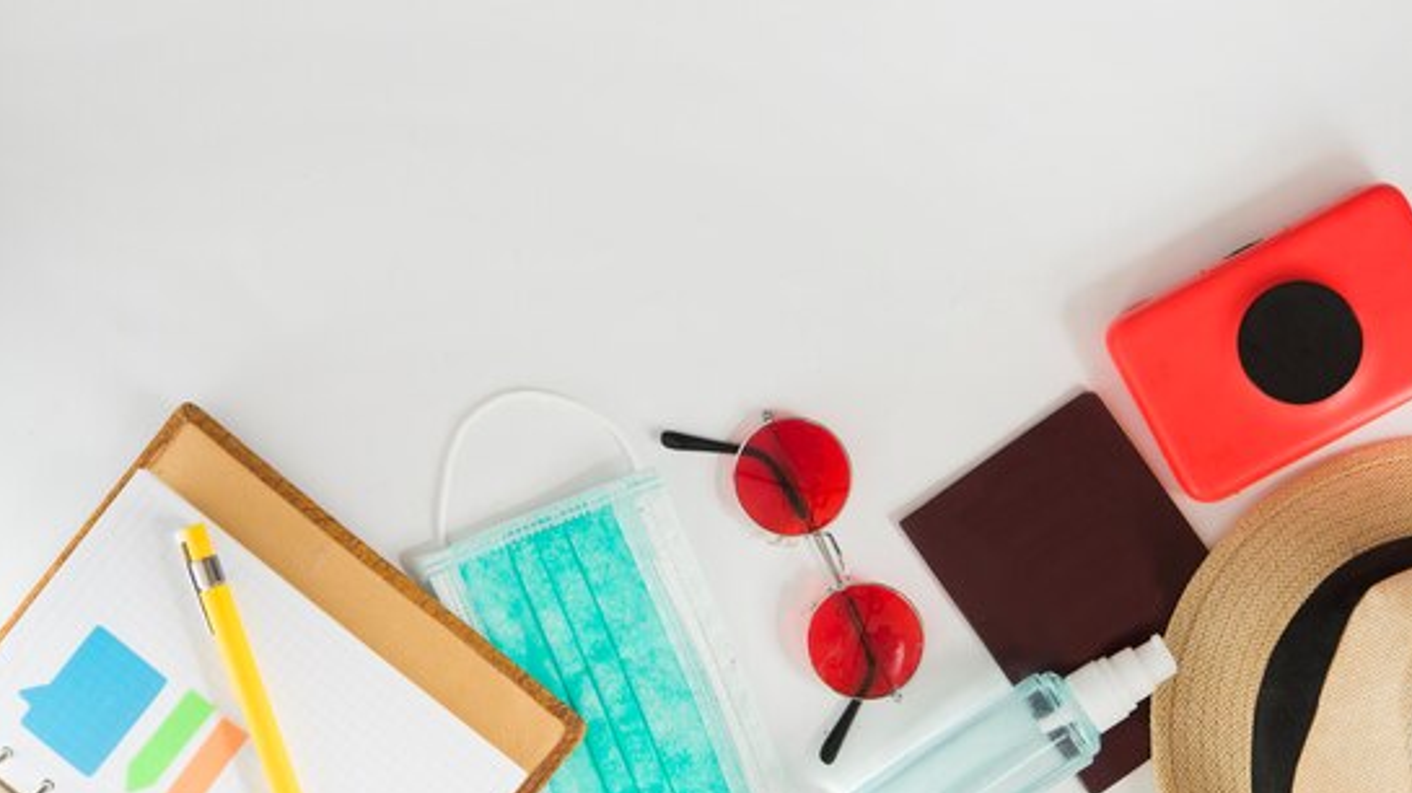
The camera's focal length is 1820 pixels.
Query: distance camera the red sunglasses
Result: about 0.706 metres
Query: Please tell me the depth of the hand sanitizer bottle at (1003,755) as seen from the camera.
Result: about 0.703 metres
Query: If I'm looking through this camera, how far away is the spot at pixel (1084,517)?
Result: about 0.711 metres
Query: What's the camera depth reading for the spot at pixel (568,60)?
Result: about 0.721 metres
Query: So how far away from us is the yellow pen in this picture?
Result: about 0.684 metres
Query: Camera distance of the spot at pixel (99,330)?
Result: about 0.721 metres
